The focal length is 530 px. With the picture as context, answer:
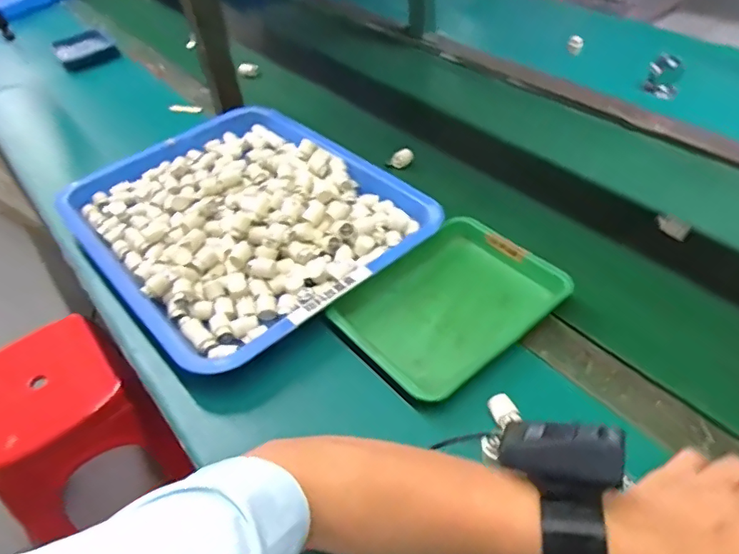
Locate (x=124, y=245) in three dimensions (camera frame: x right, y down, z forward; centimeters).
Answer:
(-30.4, -3.9, 66.0)

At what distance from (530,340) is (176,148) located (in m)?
0.59

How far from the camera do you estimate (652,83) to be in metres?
0.87

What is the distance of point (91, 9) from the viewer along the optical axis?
5.450ft

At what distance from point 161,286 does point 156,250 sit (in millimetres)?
79

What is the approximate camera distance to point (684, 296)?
0.69 metres

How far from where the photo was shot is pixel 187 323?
55.4cm

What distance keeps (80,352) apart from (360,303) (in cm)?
64.9

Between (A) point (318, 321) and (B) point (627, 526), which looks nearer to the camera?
(B) point (627, 526)

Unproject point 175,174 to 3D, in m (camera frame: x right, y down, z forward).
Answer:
(-0.276, -0.145, 0.754)

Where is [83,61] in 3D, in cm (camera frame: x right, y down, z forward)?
(-62.6, -47.2, 116.4)

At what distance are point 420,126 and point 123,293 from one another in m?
0.92

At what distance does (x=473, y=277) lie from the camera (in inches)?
22.82

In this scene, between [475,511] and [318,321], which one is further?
[318,321]

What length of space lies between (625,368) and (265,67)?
1.37 metres

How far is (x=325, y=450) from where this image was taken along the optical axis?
350mm

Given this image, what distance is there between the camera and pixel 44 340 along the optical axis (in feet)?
3.21

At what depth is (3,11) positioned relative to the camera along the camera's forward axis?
5.554 ft

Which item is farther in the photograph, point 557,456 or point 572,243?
point 572,243

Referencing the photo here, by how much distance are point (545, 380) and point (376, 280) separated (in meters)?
0.21

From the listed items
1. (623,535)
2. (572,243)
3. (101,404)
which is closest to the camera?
(623,535)

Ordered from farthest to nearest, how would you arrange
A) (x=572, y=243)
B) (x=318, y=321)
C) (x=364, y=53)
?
1. (x=364, y=53)
2. (x=572, y=243)
3. (x=318, y=321)

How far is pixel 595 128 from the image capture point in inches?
29.79
